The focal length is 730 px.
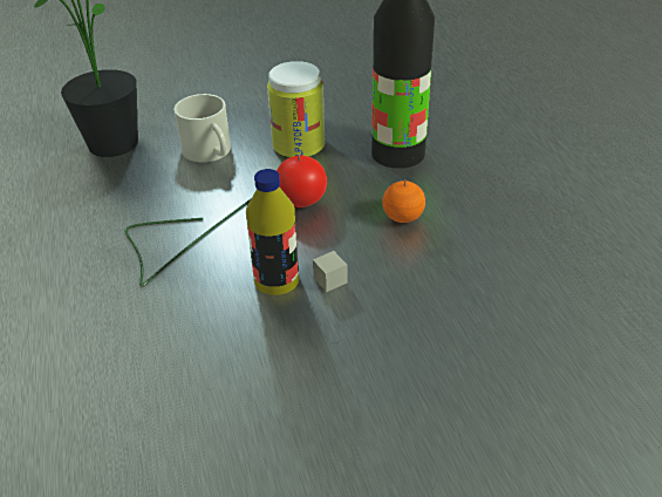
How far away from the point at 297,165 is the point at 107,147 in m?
0.35

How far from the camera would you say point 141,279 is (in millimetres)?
973

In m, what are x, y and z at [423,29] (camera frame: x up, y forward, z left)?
(0.307, 1.019, -0.130)

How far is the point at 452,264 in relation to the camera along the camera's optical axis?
98.8 cm

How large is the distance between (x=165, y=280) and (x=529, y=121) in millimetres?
687

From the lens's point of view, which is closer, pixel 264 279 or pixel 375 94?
pixel 264 279

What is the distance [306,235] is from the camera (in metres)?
1.04

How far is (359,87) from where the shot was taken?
53.95 inches

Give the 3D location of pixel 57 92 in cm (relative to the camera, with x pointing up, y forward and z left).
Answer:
(30.1, 138.6, 52.5)

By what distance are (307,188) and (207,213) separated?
6.28 inches

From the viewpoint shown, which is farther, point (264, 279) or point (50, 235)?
point (50, 235)

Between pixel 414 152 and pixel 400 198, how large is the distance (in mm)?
158

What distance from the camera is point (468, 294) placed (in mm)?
943

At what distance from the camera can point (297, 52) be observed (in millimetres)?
1491

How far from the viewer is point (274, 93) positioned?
1122 millimetres

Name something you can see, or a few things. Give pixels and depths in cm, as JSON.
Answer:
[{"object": "mug", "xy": [203, 131], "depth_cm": 115.3}, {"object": "block", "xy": [329, 271], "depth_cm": 93.4}, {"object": "bottle", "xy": [402, 70], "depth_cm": 105.3}]

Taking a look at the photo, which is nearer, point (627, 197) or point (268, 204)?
point (268, 204)

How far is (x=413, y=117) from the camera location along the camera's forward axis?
1.11 metres
